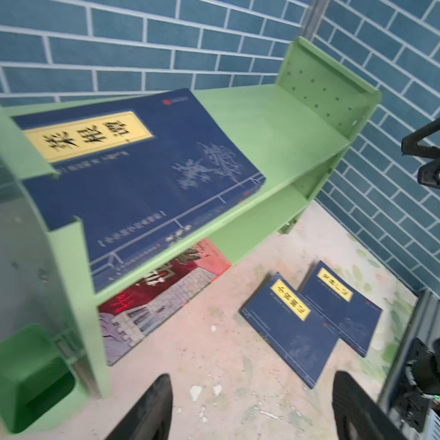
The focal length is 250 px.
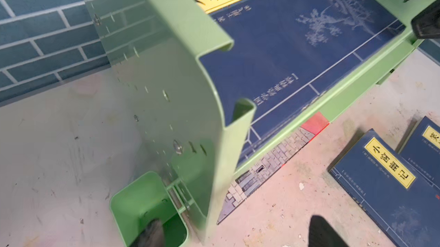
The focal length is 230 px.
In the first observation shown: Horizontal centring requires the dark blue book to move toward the left.
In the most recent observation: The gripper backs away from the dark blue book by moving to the left.
